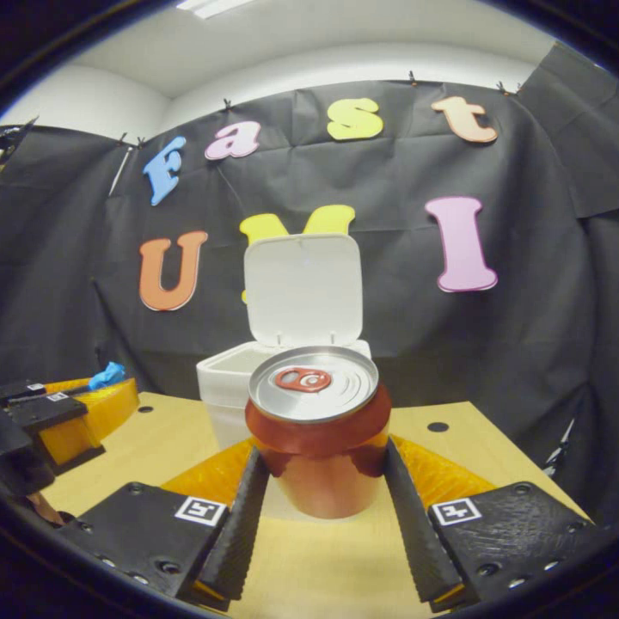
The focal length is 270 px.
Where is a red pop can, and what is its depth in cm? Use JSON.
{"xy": [318, 398], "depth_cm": 9.6}
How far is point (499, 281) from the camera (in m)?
0.636
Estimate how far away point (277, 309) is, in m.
0.450
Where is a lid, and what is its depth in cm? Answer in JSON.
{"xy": [303, 273], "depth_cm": 43.3}
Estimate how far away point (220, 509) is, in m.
0.059
